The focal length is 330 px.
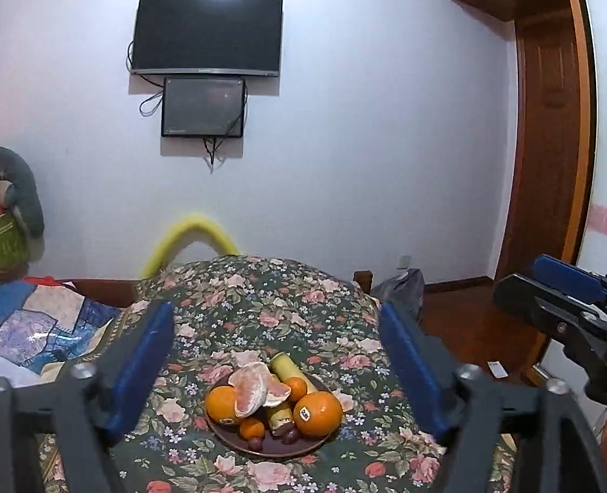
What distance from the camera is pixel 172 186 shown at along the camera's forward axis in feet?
5.088

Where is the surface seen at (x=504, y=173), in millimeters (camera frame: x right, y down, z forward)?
(1509, -500, 2115)

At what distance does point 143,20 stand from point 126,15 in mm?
152

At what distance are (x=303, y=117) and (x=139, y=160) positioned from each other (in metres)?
0.863

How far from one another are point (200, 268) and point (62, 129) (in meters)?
1.187

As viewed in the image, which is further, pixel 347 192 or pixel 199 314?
pixel 347 192

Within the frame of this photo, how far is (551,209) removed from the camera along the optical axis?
1.733m

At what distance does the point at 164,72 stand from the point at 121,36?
1.142 ft

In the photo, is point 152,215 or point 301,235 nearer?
point 152,215

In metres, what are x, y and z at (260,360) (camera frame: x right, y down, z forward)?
(-0.076, 0.211, 0.589)

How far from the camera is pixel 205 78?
1.359 meters

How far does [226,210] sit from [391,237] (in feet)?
3.282

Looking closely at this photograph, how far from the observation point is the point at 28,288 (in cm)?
85.9

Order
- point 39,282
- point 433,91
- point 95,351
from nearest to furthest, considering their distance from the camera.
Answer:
point 95,351 < point 39,282 < point 433,91

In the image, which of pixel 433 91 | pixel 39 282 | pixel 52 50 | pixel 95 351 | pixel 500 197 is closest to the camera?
pixel 95 351

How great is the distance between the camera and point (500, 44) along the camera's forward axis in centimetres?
178.8

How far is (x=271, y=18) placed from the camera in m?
1.342

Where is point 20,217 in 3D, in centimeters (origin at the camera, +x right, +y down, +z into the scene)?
(-142.3, -10.9, 122.8)

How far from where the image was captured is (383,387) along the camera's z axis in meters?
0.539

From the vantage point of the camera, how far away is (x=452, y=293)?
7.453 ft

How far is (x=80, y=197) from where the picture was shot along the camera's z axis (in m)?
1.424

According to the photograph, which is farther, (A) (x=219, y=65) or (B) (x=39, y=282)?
(A) (x=219, y=65)

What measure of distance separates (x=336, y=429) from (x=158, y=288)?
639mm
